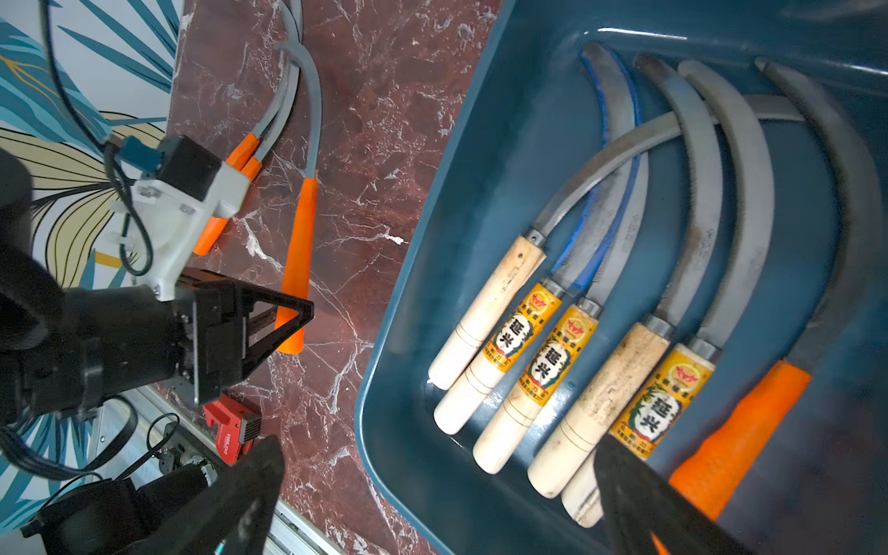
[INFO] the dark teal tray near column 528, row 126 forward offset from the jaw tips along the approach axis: 7.6in
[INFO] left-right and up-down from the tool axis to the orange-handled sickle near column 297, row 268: 4.9in to the left / 1.2in down
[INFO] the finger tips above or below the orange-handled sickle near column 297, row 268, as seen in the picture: below
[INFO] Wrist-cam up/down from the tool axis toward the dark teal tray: up
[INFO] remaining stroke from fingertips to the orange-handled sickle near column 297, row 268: 7.2in
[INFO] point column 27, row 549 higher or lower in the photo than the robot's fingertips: lower
